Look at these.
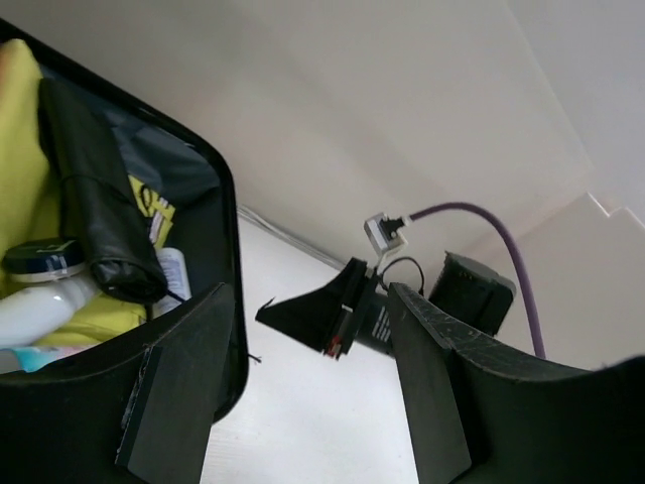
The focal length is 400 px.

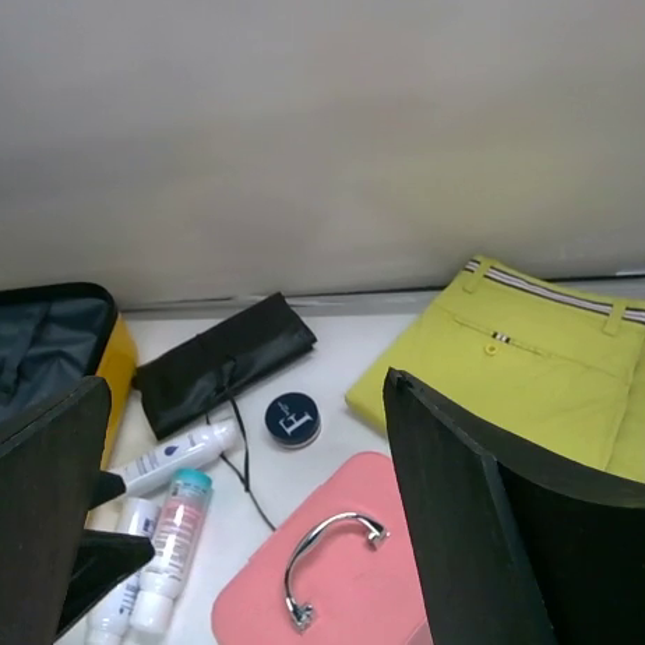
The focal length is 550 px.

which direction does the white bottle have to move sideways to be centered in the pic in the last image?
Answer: Right
